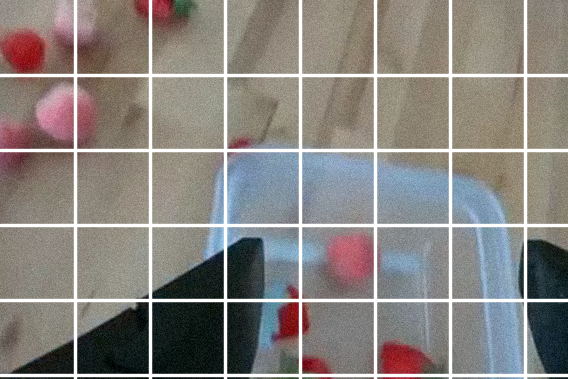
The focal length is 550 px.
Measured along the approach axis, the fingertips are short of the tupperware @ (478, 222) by 8.2 inches.
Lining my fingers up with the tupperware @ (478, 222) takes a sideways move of 2.8 inches right.
